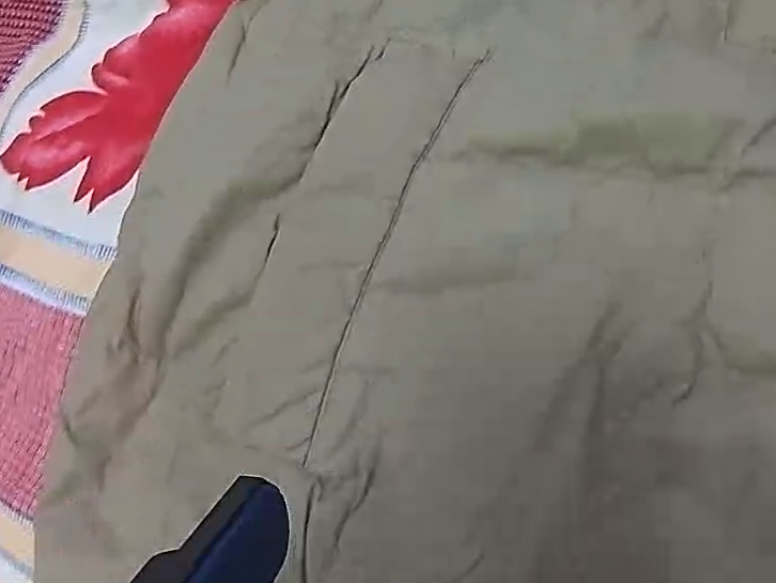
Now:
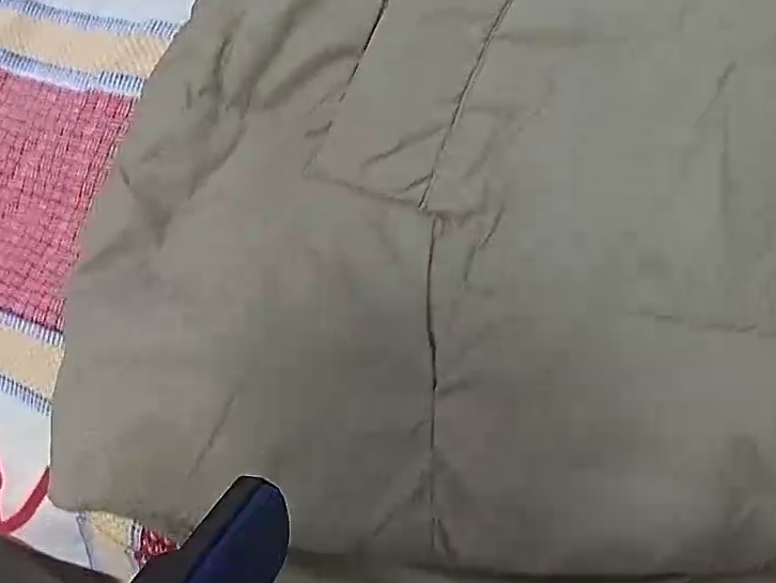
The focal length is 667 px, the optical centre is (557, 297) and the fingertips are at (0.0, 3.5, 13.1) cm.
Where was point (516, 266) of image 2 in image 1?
[381, 533]
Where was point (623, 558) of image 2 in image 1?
out of view
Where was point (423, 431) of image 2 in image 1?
out of view
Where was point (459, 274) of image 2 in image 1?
[331, 537]
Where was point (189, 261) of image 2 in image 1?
[120, 509]
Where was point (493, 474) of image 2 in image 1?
out of view
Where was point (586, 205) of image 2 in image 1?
[448, 473]
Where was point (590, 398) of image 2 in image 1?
out of view
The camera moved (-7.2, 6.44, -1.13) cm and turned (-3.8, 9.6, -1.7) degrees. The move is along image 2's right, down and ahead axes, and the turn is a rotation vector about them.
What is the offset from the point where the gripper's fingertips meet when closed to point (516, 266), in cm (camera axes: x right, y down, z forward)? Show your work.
In image 1: (381, 533)
Lens distortion: large, but it has little effect on this depth
Corrected for the turn = (381, 533) rotated by (3.8, -9.6, 1.7) degrees = (253, 490)
Disparity in x = 253 - 516 = -263 px
Pixels from centre = 253 - 557 = -304 px
Depth = (focal length × move right - pixels from centre × move ahead) / disparity = (667 × (-7.2) - (-304) × (-1.13)) / (-263) = (-4802.4 - 343.52) / (-263) = -5145.92 / (-263) = 19.6 cm
Right of the camera = (x - centre x) × depth / focal length = (516 - 557) × 19.6 / 667 = -1.2 cm
Down from the camera = (y - centre y) × depth / focal length = (266 - 297) × 19.6 / 667 = -0.9 cm
Offset = (right, down, depth) - fingertips = (-1.2, -0.9, 19.6) - (0.0, 3.5, 13.1) = (-1.2, -4.4, 6.5) cm
Between the fingers? no
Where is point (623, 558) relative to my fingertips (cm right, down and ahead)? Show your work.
In image 1: out of view, so can't triangulate
Depth ≈ 16.3 cm
Right of the camera ≈ 1.7 cm
Down from the camera ≈ 6.8 cm
Offset = (right, down, depth) - fingertips = (1.7, 6.8, 16.3) - (0.0, 3.5, 13.1) = (1.7, 3.3, 3.2) cm
Between the fingers? no
